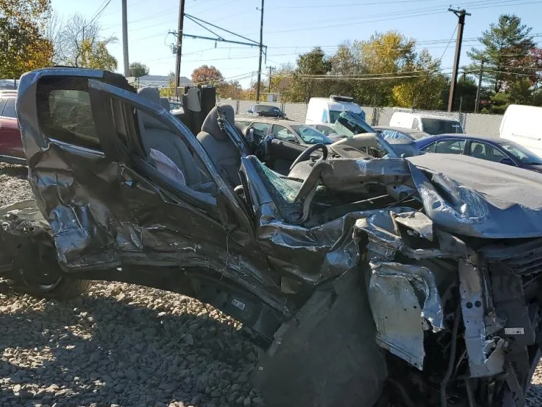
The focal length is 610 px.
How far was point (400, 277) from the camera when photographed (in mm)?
3008

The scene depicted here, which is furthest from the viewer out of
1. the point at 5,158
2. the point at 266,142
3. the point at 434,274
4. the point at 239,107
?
the point at 239,107

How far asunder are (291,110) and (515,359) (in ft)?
123

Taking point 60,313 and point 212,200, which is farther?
point 60,313

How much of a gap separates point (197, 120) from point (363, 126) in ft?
4.70

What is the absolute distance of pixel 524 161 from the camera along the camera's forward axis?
1300 centimetres

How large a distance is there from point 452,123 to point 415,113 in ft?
7.28

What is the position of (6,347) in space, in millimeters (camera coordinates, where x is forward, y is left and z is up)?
(4280, 1894, -1029)

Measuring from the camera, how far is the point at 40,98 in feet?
14.3

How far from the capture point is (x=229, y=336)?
186 inches

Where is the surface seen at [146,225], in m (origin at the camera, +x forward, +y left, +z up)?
(4.22, 0.86, -0.15)

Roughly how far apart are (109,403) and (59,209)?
4.93 ft

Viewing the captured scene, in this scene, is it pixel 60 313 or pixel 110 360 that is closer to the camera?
pixel 110 360

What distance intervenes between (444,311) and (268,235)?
1.05 m

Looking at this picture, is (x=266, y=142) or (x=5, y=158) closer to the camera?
(x=266, y=142)

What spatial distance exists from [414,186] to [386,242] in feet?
1.51

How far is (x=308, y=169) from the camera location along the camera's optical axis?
13.3 feet

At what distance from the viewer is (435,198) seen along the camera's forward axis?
3134 mm

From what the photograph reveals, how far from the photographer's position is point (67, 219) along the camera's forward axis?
4.37 metres

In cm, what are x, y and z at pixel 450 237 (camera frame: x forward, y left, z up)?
(301, -87, -17)

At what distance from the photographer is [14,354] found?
13.7ft

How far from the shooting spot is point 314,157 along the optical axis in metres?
4.41

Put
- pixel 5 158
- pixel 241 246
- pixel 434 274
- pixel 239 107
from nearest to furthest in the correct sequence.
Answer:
pixel 434 274 → pixel 241 246 → pixel 5 158 → pixel 239 107
